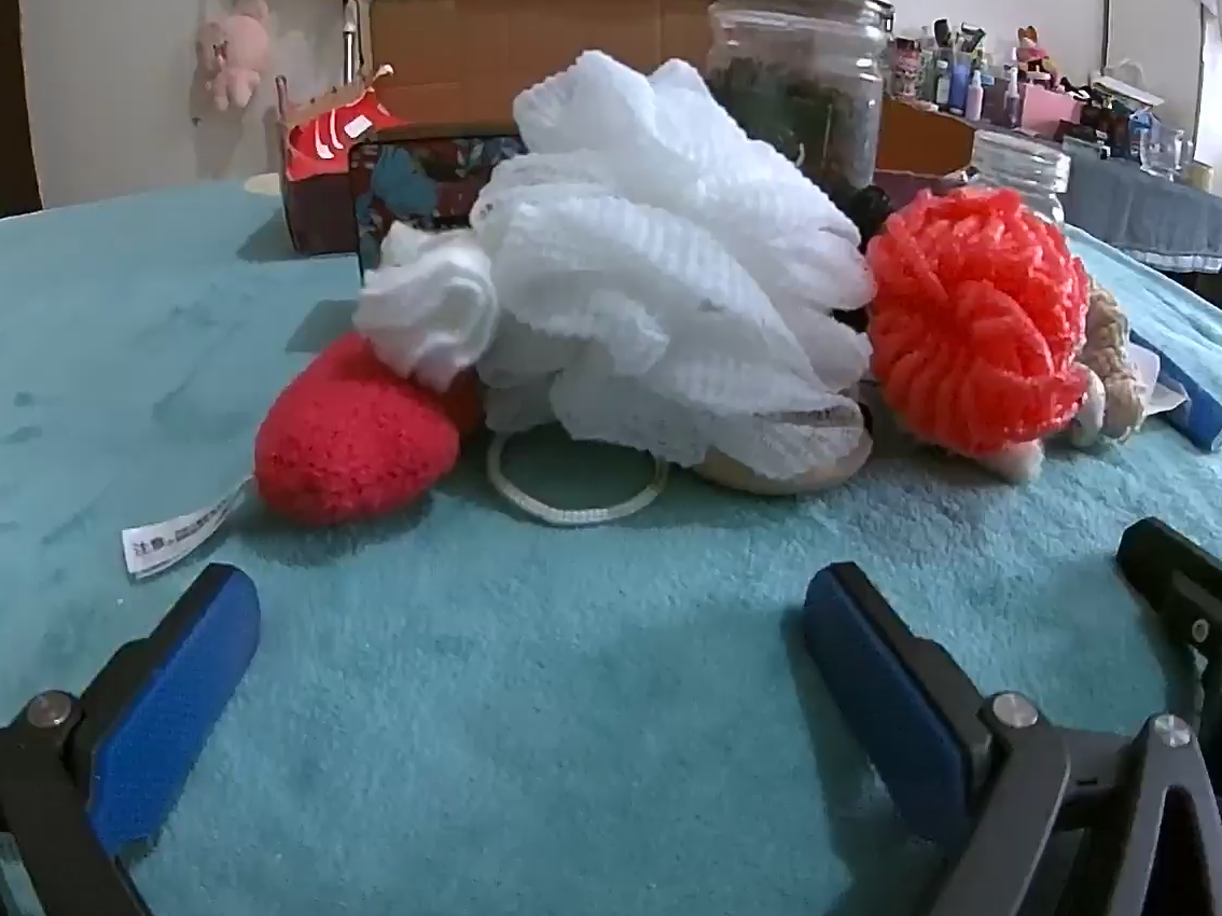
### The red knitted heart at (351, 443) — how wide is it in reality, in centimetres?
3.6 centimetres, roughly.

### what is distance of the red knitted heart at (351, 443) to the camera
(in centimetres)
Estimated at 11.4 centimetres.

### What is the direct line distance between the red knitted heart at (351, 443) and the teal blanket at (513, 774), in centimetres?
About 6.2 centimetres.

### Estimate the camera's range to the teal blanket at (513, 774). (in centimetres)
It's roughly 8.2 centimetres from the lens.

